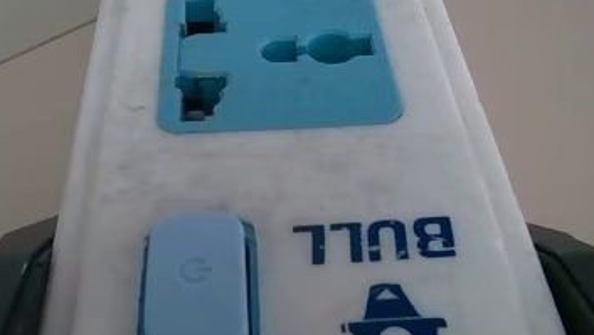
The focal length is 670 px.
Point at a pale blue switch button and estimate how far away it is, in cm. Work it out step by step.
Location: (196, 305)
Edge pixels: (143, 292), (246, 292)
Span in pixels = 246 - 143 = 103 px
Actual span ≈ 1.0 cm
Depth = focal length * actual span / span in pixels = 670 * 1.0 / 103 = 6.5 cm
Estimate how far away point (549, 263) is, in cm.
7.3
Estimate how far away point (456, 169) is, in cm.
7.4
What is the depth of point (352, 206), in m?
0.072
